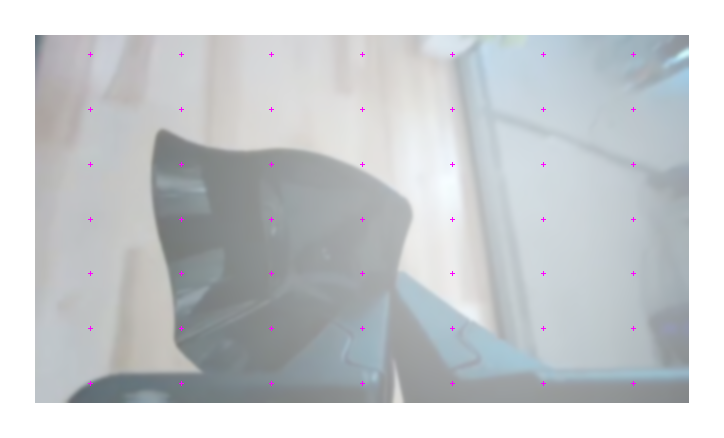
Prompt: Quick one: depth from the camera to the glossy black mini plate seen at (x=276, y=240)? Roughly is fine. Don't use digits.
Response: Fifteen centimetres

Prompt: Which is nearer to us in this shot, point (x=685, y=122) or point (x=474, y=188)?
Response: Point (x=474, y=188)

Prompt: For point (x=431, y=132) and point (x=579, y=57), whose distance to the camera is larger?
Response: Point (x=579, y=57)

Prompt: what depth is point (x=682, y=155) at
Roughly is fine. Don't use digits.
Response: Three hundred twenty-four centimetres

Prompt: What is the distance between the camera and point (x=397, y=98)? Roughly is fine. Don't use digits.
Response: Fifty-two centimetres

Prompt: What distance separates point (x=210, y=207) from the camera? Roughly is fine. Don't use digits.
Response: Fourteen centimetres

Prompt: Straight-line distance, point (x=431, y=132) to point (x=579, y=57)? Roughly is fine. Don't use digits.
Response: Two hundred ninety-six centimetres

